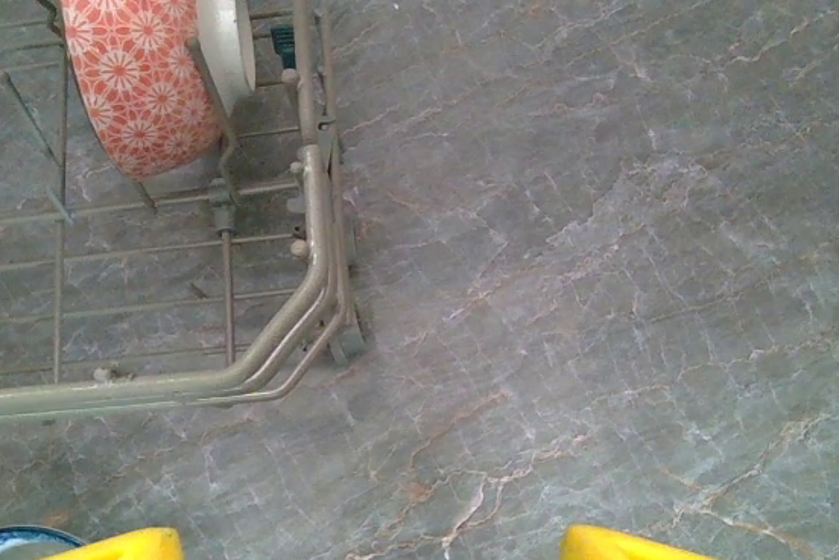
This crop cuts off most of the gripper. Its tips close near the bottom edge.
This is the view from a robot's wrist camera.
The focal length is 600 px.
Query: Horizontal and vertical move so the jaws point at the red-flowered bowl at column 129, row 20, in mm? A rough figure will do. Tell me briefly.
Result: 87 millimetres left and 80 millimetres up.
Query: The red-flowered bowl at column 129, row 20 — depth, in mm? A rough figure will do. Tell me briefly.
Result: It's roughly 214 millimetres from the lens.
